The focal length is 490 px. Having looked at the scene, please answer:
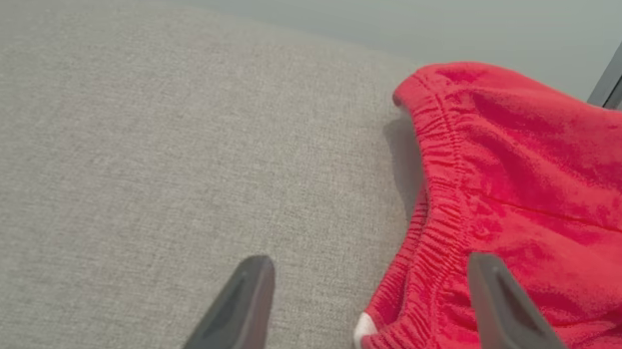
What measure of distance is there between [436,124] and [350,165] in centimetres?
5.2

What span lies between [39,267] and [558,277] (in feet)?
0.60

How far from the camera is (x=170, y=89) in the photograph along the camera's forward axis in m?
0.28

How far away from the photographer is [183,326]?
6.49 inches

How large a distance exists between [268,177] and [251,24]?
207mm

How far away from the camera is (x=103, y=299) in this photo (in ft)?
0.56

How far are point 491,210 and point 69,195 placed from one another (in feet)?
0.55

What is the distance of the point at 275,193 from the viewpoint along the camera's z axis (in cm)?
22.2

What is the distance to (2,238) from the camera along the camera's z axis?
0.19m

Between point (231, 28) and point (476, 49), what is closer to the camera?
point (231, 28)

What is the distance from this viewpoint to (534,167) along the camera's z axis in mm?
201

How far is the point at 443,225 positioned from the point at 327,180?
7.1 centimetres

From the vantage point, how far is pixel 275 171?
0.773 ft

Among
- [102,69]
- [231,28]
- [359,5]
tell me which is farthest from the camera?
[359,5]

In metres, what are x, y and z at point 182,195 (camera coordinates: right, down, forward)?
(-0.052, 0.009, 0.214)

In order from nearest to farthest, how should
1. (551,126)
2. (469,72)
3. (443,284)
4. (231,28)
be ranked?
(443,284) → (551,126) → (469,72) → (231,28)

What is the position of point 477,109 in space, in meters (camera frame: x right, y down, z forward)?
(0.074, -0.029, 0.215)

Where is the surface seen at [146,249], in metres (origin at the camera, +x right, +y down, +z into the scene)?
(-0.059, 0.028, 0.189)

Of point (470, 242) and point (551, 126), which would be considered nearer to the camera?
point (470, 242)

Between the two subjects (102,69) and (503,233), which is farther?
(102,69)

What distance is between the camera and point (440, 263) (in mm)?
167

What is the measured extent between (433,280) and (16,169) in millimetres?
174

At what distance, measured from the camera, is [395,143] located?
27.1 cm
